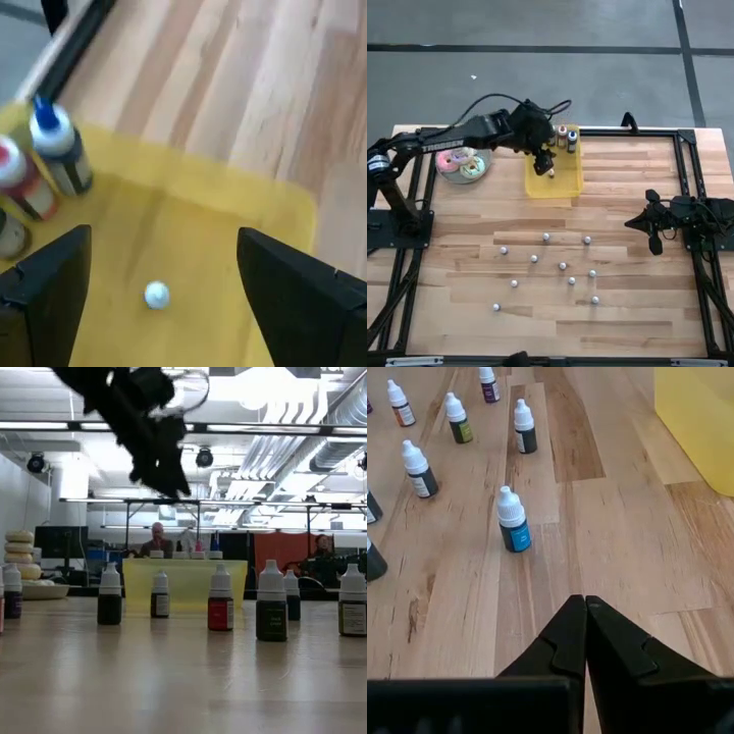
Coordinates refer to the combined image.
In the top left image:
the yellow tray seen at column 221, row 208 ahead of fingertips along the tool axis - 178 millimetres.
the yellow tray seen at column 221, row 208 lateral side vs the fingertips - Right.
